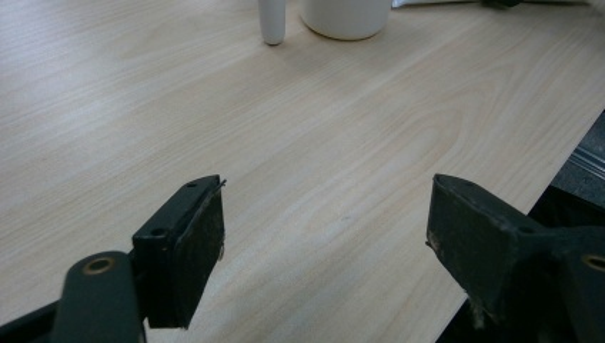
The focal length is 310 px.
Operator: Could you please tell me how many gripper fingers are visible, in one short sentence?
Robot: There are two gripper fingers visible.
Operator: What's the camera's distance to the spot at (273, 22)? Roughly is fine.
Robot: around 21cm
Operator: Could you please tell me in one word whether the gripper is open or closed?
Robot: Open
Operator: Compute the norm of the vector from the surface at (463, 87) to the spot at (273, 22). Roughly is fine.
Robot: around 14cm
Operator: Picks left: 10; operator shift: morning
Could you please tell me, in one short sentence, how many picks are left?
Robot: There are 10 picks left.
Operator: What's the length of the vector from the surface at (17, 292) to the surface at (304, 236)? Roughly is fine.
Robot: around 12cm
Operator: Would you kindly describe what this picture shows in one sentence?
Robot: The picture shows a dark gripper over a light wood-grain tabletop, with the lower parts of some white objects visible at the top edge.
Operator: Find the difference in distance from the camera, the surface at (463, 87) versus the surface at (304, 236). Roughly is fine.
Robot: around 7cm
